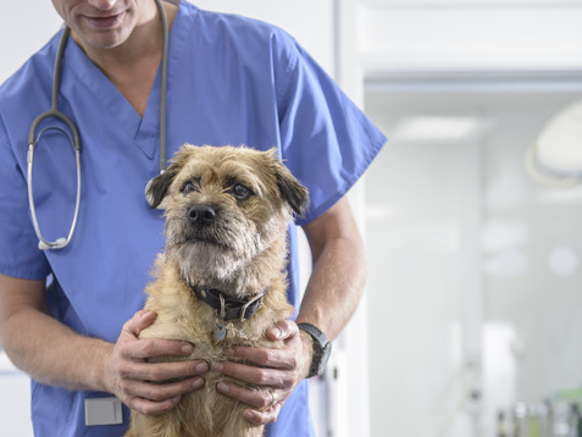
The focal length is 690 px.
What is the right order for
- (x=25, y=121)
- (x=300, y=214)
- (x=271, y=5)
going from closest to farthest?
(x=300, y=214) < (x=25, y=121) < (x=271, y=5)

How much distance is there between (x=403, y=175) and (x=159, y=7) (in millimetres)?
2402

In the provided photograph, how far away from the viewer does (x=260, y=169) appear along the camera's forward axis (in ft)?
3.46

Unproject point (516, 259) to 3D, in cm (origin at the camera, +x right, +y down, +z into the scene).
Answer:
(113, 21, 361)

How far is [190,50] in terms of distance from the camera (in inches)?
51.1

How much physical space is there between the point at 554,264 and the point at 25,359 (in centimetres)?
304

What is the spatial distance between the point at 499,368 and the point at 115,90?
9.35 feet

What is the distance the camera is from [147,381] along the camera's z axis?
0.96 meters

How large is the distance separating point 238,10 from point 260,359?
2582 mm

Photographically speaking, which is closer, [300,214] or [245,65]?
[300,214]

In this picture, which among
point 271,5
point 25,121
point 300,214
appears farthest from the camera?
point 271,5

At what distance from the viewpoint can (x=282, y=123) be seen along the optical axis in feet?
4.21

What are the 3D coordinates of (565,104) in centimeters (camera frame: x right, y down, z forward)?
(138, -58, 365)

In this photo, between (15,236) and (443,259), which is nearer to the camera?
(15,236)

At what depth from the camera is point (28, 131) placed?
1.24 m

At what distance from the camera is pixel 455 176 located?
358cm

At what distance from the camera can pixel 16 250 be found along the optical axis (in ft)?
4.20

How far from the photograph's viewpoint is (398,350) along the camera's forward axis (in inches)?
138

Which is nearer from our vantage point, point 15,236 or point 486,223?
point 15,236

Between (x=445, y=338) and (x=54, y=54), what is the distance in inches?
107

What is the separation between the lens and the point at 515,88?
3.59 metres

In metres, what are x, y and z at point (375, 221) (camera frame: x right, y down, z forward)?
(0.42, 0.02, 3.52)

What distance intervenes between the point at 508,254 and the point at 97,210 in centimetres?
281
